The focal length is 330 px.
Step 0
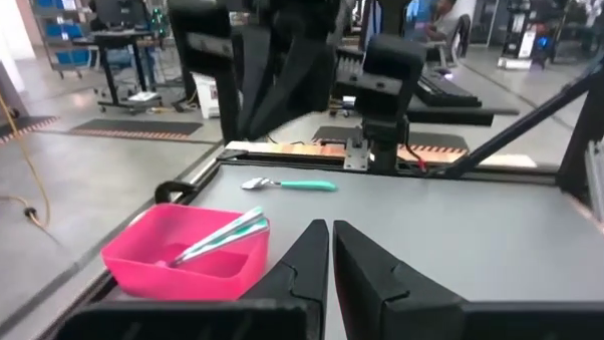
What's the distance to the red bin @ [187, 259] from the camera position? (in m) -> 0.43 m
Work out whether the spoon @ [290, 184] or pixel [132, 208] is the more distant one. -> pixel [132, 208]
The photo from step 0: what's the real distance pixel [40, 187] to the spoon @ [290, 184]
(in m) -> 2.63 m
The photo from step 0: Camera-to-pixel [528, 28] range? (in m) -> 4.79 m
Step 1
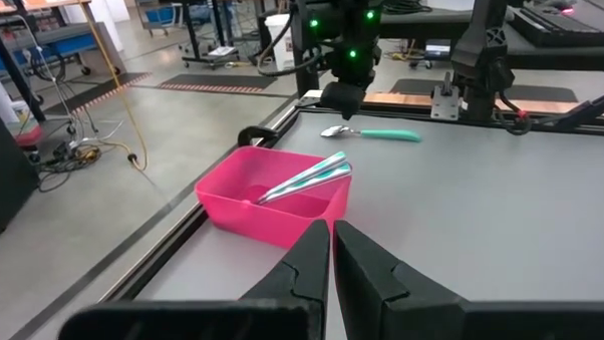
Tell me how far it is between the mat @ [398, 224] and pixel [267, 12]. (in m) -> 4.86 m
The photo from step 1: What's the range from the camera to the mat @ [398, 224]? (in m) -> 0.43 m
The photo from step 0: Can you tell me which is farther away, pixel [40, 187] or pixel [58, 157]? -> pixel [58, 157]
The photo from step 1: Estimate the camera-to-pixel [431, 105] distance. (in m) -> 0.70 m
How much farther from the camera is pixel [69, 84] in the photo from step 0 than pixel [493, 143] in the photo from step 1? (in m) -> 4.69 m
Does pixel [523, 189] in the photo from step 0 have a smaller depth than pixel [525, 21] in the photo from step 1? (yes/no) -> yes
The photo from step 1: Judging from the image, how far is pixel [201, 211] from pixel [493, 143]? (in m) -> 0.50 m
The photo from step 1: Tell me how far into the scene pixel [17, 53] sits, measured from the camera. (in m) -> 3.00 m
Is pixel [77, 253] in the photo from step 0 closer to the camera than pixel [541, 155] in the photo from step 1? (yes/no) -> no
